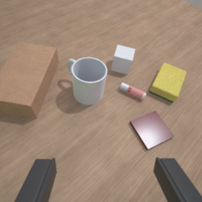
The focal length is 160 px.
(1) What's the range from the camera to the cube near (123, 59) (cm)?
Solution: 42.8
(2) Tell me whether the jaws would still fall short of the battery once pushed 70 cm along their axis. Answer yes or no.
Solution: No
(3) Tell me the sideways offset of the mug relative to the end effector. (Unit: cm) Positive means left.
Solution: +2.3
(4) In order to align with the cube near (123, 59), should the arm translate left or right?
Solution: right
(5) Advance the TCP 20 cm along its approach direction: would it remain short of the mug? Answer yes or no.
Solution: Yes
